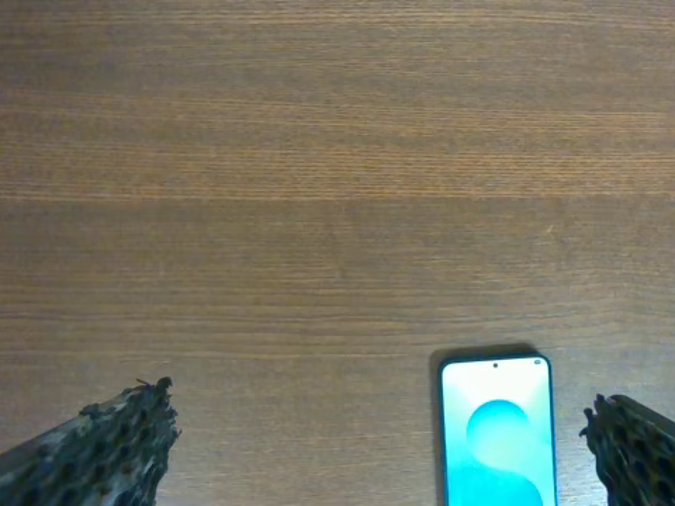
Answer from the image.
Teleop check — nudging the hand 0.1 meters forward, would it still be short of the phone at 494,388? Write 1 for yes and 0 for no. 1
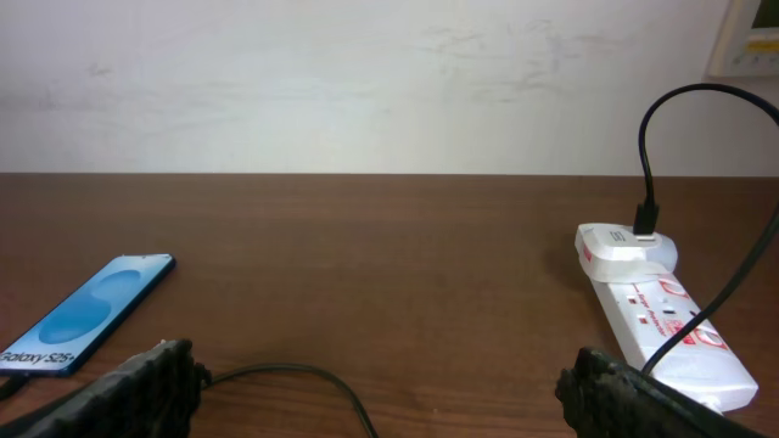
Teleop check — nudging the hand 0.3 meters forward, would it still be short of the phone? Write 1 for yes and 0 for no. 0
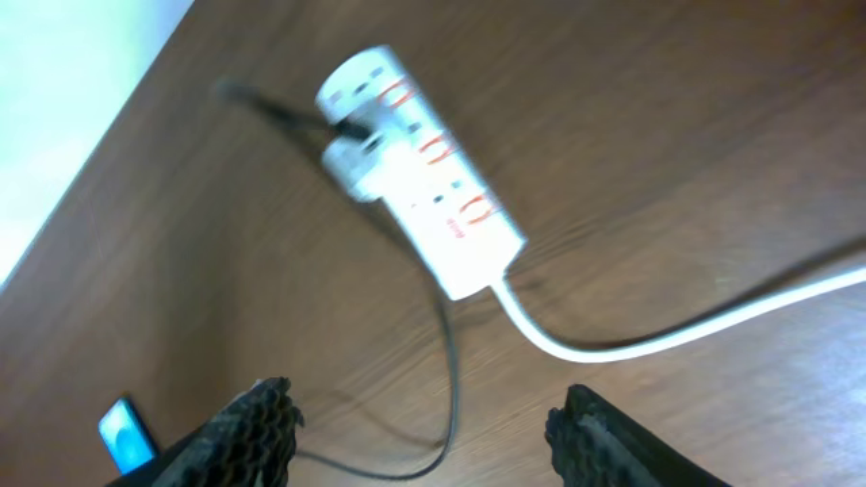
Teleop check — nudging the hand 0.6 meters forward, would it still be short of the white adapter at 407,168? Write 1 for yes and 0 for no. 0
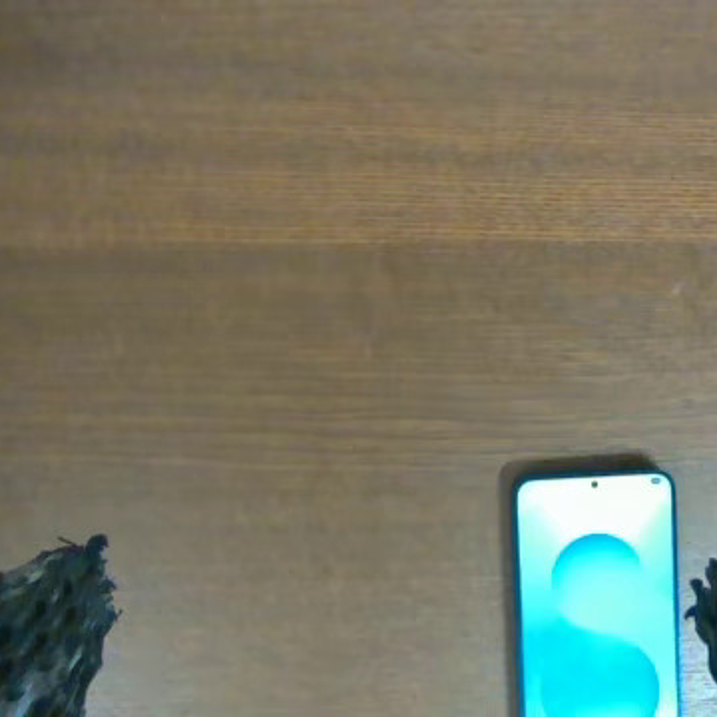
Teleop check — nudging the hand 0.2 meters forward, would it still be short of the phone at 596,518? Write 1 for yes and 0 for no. 0
